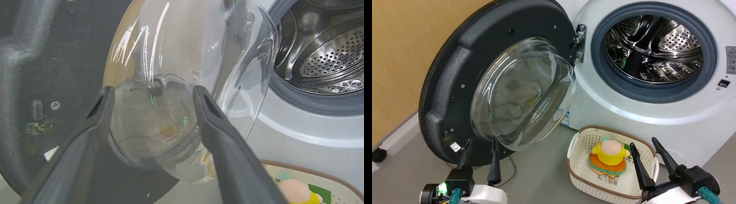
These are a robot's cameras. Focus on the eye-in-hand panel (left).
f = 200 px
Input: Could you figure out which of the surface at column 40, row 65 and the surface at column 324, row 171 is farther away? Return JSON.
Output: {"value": "surface at column 324, row 171"}
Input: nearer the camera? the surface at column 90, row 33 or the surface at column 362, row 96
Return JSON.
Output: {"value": "surface at column 90, row 33"}
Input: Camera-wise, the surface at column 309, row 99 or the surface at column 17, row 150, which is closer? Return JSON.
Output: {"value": "surface at column 17, row 150"}
